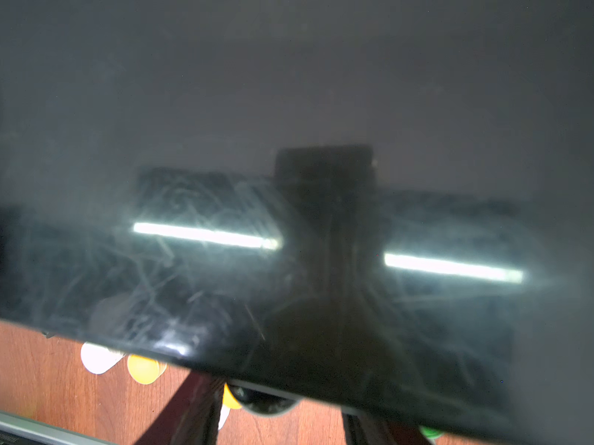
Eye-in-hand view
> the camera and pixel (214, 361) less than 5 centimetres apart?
no
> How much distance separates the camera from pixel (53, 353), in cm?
about 27.4 centimetres
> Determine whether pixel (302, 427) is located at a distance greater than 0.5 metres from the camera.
no
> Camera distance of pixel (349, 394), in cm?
about 6.2 centimetres
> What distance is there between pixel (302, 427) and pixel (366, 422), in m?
about 0.226 metres
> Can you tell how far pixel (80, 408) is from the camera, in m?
about 0.275 metres
